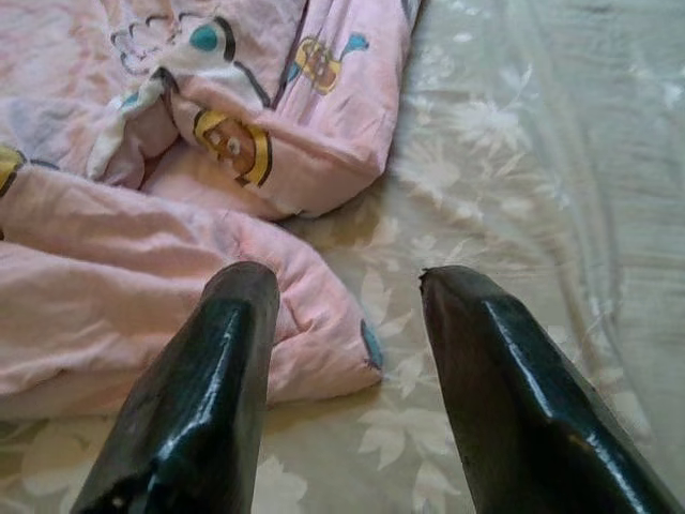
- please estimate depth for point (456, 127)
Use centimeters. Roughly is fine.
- I'd estimate 46 centimeters.
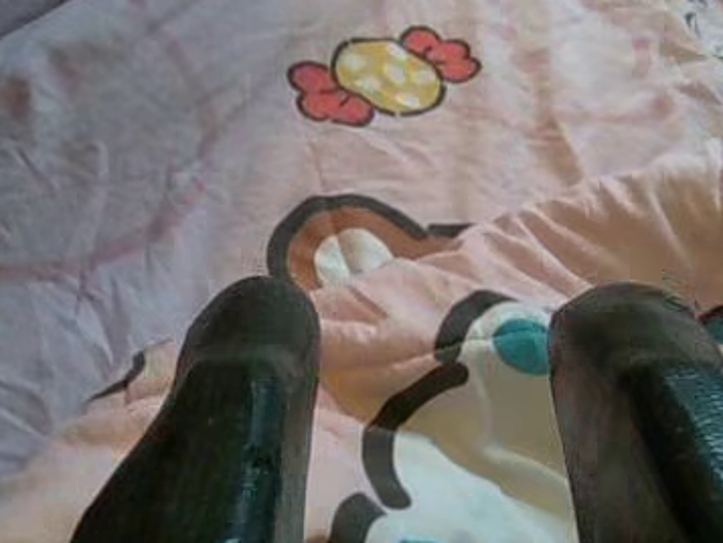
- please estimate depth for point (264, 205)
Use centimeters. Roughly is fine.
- I'd estimate 41 centimeters.
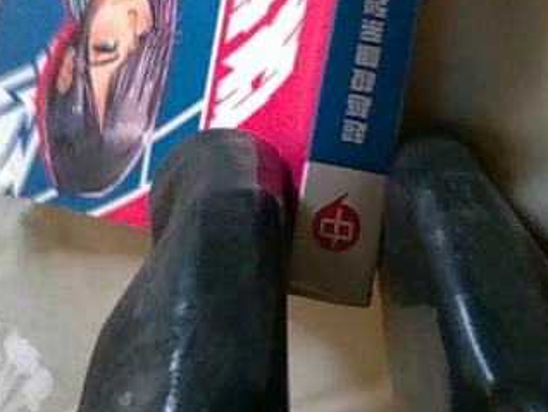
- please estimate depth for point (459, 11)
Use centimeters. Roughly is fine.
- I'd estimate 9 centimeters.
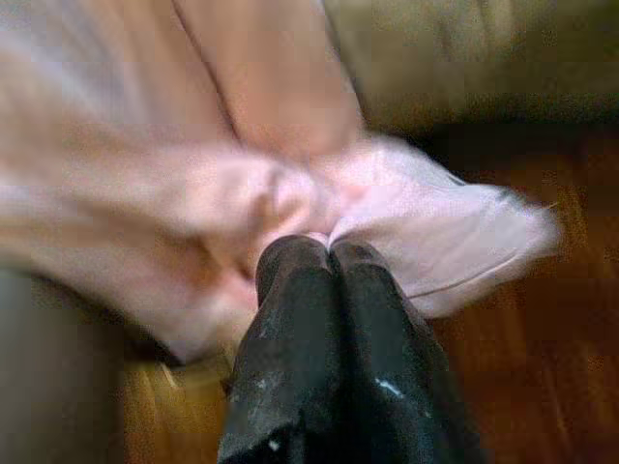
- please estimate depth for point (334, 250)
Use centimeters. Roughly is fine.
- I'd estimate 9 centimeters.
